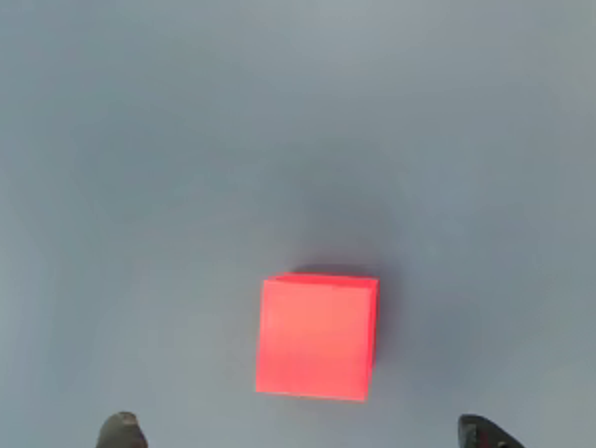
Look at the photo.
The spot at (359,37) sits 166mm from the camera.
Between the spot at (157,229) and the spot at (563,355), the lens is nearest to the spot at (563,355).
The spot at (365,197) sits 168mm from the camera.
From where the picture was taken, the spot at (261,11) is about 172mm away.
